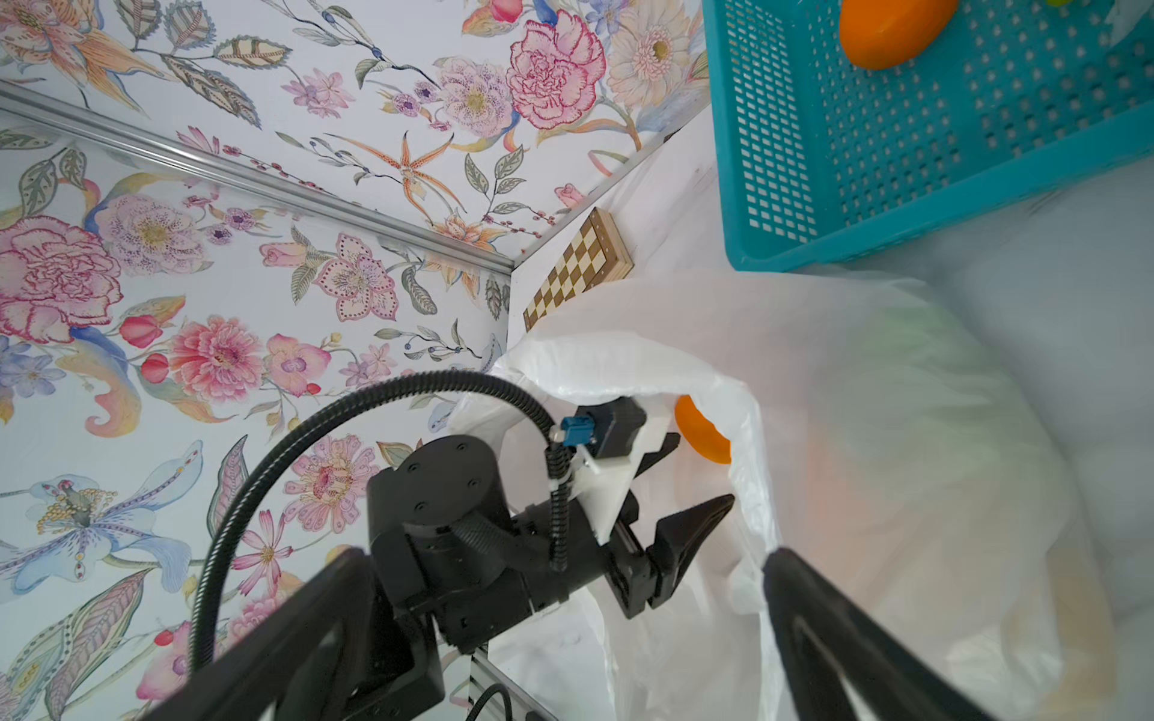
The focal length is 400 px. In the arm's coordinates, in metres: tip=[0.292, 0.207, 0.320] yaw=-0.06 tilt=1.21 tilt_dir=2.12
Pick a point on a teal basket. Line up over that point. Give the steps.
Teal basket: at (859, 158)
Where the gripper would land: (964, 539)
Error right in the image: about 0.019 m, ignoring height (the point only appears left of the landing spot because of the viewpoint)
Error up in the image: about 0.277 m
Image right, in the arm's axes = (cos(yaw), sin(yaw)) = (cos(-0.06), sin(-0.06)) = (0.998, -0.060)
Image up, in the arm's axes = (-sin(yaw), cos(yaw)) = (0.060, 0.998)
Move = error right * image right + error up * image up = 0.019 * (0.998, -0.060) + 0.277 * (0.060, 0.998) = (0.036, 0.275) m
New position = tip + move = (0.292, 0.207) + (0.036, 0.275) = (0.328, 0.482) m
Distance to move = sqrt(0.036^2 + 0.275^2) = 0.277 m
Lined up already (within 0.02 m)? 0.277 >= 0.02, so no
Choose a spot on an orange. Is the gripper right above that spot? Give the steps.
Orange: at (887, 28)
Where the gripper would land: (964, 539)
Error right in the image: about 0.069 m, ignoring height (the point only appears left of the landing spot because of the viewpoint)
Error up in the image: about 0.329 m
Image right, in the arm's axes = (cos(yaw), sin(yaw)) = (cos(-0.06), sin(-0.06)) = (0.998, -0.060)
Image up, in the arm's axes = (-sin(yaw), cos(yaw)) = (0.060, 0.998)
Move = error right * image right + error up * image up = 0.069 * (0.998, -0.060) + 0.329 * (0.060, 0.998) = (0.089, 0.324) m
New position = tip + move = (0.292, 0.207) + (0.089, 0.324) = (0.381, 0.531) m
Distance to move = sqrt(0.089^2 + 0.324^2) = 0.336 m
Lined up (within 0.02 m)? 0.336 >= 0.02, so no
